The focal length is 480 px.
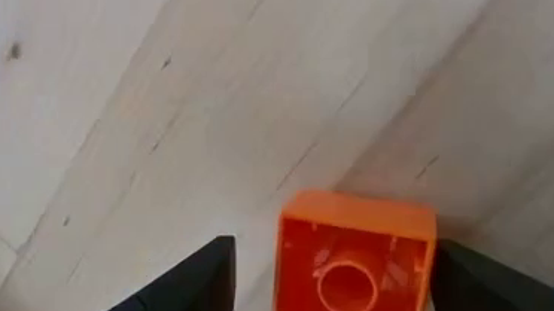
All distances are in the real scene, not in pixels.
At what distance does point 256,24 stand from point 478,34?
5.1 centimetres

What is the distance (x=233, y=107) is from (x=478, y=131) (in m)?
0.059

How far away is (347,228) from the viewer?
10.2 centimetres

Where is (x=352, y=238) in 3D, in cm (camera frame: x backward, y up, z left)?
(-10.4, -1.8, -1.6)

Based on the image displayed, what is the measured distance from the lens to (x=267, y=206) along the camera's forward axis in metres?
0.126

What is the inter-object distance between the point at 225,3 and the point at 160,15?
0.060 feet

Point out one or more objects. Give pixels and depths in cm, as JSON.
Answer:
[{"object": "small orange block", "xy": [350, 279], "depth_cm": 10.6}]

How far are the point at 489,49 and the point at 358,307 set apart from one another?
0.204 ft

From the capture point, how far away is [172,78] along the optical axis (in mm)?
127

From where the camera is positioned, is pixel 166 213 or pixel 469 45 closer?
pixel 469 45

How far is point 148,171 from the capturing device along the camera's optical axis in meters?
0.135

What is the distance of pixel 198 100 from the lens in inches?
4.98

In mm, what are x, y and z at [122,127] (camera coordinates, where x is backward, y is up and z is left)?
(-135, 8, 43)

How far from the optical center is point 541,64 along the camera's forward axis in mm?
102

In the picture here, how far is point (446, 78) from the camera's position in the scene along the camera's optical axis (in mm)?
108

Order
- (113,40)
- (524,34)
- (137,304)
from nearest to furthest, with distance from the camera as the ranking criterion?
(137,304) < (524,34) < (113,40)

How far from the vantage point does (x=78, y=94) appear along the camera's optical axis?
13.7cm

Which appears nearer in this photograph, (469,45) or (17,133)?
(469,45)
